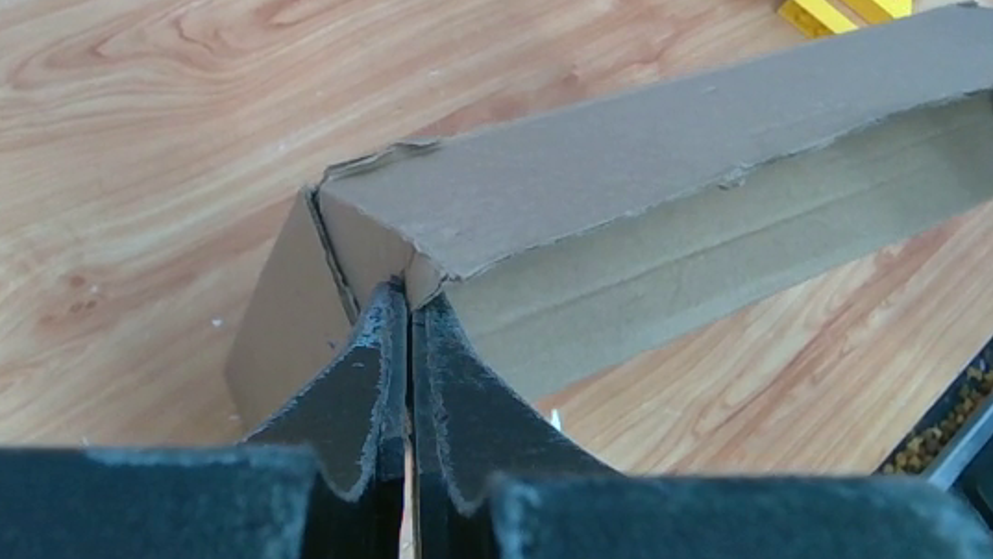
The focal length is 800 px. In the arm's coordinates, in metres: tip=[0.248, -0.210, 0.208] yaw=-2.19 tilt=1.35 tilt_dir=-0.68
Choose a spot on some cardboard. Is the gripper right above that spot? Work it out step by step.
Cardboard: pixel (609, 219)
Where the gripper would land: (411, 302)
Offset right in the image ≈ 0.033 m
Offset up in the image ≈ 0.015 m
Image right, in the arm's axes = (cos(yaw), sin(yaw)) = (cos(-2.19), sin(-2.19)) = (-0.580, -0.814)
Image up, in the arm's axes = (-sin(yaw), cos(yaw)) = (0.814, -0.580)
Move = offset right * image right + offset up * image up = 0.033 * (-0.580, -0.814) + 0.015 * (0.814, -0.580) = (-0.007, -0.036) m
Goal = tip + move = (0.248, -0.210) + (-0.007, -0.036) = (0.241, -0.246) m
Length of the move = sqrt((-0.007)^2 + (-0.036)^2) = 0.037 m
Lined up (within 0.02 m)? 0.037 >= 0.02, so no
